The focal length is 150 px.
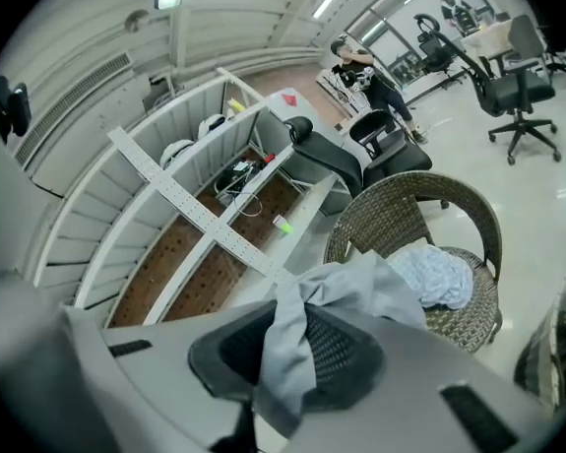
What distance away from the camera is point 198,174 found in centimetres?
105.8

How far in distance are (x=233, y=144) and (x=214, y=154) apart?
26.3 centimetres

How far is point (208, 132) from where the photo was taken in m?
0.896

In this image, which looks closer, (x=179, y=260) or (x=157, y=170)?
(x=157, y=170)

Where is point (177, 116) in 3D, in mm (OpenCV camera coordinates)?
(-814, -841, 855)

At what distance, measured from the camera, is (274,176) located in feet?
5.523

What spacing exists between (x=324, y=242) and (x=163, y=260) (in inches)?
59.35

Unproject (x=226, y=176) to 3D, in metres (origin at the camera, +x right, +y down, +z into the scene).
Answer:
(-0.400, -0.354, 0.999)

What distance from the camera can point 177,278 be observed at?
64.1 cm

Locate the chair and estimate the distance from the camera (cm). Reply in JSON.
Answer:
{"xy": [392, 212], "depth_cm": 44.3}

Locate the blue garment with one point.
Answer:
[433,276]

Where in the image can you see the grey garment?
(287, 370)

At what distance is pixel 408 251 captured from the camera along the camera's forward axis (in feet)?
1.408

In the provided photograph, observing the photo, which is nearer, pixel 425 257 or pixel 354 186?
pixel 425 257

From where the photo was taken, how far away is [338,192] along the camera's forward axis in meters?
1.398

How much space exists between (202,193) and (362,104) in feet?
11.390

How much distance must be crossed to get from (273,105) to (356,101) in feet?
8.312

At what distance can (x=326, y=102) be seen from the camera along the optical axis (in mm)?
2390

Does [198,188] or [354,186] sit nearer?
[354,186]

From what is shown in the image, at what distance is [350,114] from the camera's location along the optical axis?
101.23 inches
